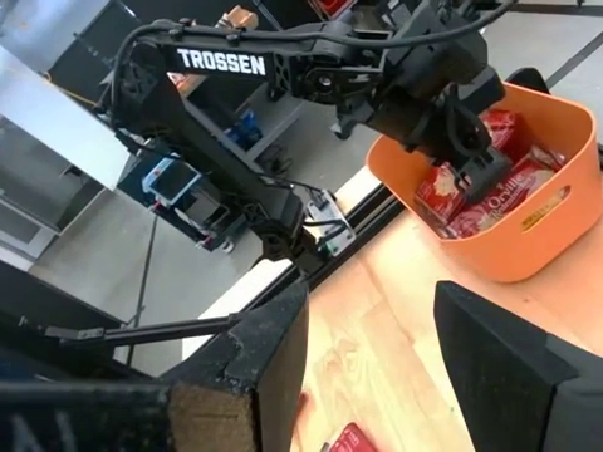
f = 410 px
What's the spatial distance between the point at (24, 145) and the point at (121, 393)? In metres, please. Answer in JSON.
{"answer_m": 5.81}
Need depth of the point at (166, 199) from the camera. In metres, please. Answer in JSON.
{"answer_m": 2.58}
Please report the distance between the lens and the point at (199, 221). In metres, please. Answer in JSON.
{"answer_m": 2.89}
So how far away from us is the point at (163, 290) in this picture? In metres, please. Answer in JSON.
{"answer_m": 3.24}
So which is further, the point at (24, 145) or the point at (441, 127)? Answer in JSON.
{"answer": "point at (24, 145)"}
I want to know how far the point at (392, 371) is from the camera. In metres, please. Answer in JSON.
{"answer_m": 0.48}
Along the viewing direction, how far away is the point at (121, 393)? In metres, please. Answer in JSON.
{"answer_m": 0.04}
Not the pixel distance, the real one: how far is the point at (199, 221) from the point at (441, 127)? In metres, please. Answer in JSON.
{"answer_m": 2.62}
